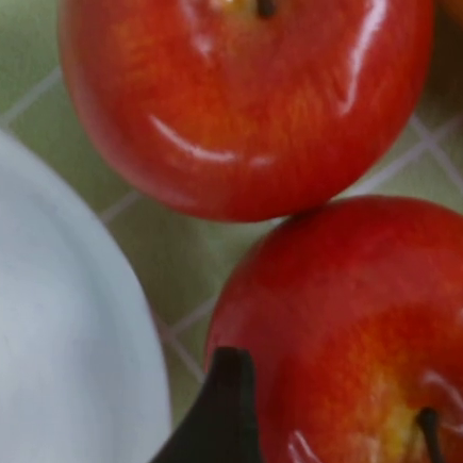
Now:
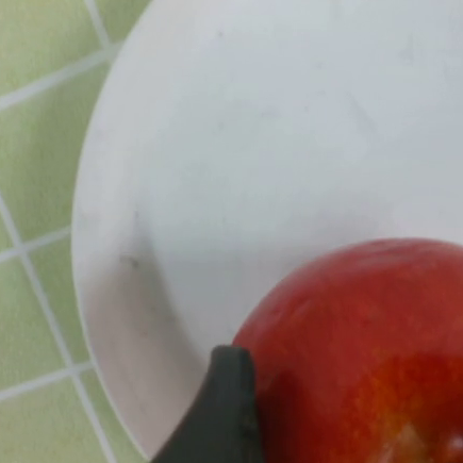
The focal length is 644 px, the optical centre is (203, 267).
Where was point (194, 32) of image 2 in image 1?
out of view
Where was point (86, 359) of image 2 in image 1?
out of view
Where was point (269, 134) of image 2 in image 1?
out of view
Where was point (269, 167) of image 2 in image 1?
out of view
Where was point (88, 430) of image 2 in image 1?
out of view
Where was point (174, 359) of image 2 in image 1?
out of view
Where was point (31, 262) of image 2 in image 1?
out of view
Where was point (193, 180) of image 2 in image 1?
out of view
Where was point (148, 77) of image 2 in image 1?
out of view
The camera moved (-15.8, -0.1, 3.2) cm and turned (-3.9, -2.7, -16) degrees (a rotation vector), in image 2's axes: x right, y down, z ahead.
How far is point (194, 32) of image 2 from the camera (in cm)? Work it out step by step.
Match in image 1: out of view, so can't triangulate
Depth by eye ≈ 17.1 cm
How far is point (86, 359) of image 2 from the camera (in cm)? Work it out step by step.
Match in image 1: out of view, so can't triangulate
Depth by eye ≈ 20.3 cm
